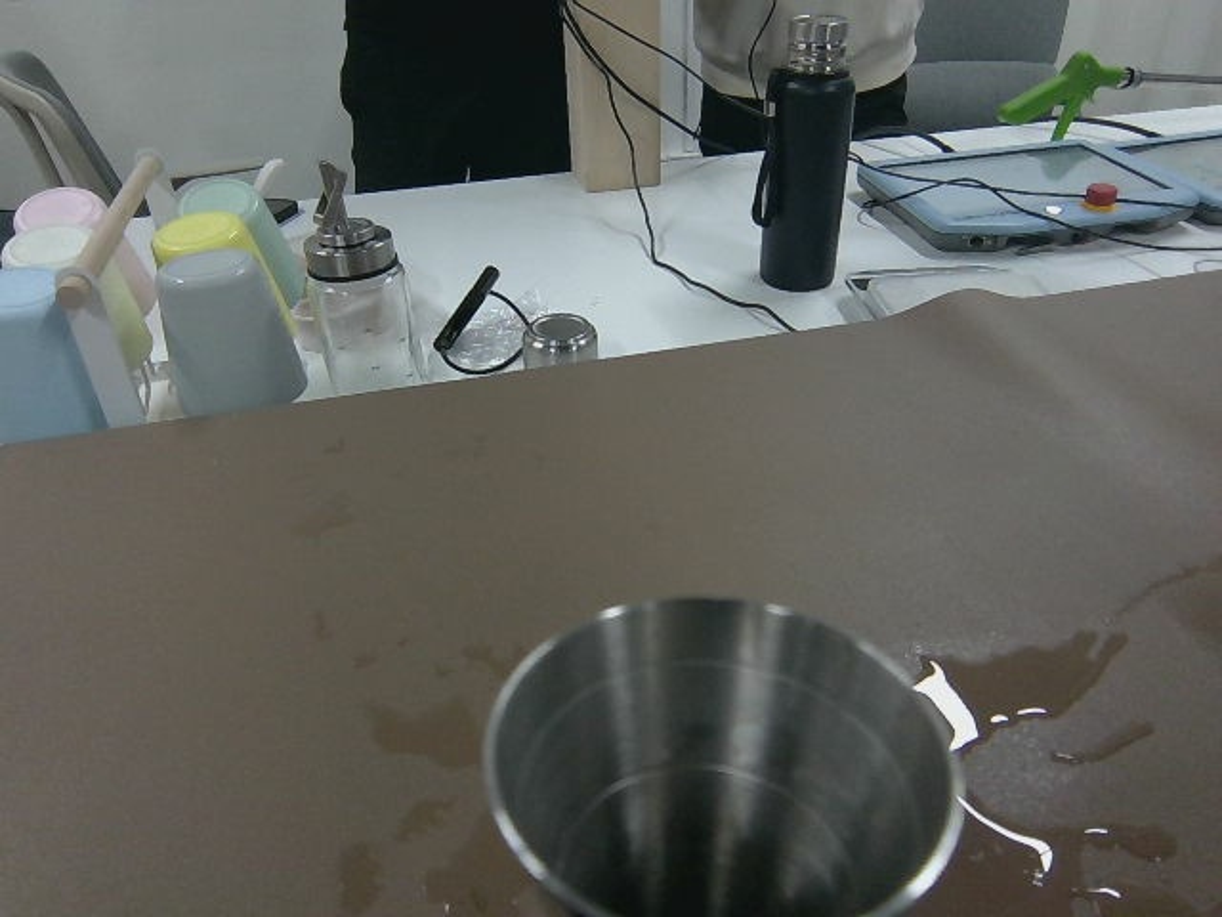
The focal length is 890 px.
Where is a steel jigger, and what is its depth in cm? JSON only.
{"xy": [722, 765], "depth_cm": 20.6}
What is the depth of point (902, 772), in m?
0.172
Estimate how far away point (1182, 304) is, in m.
0.549
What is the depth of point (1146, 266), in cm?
85.3
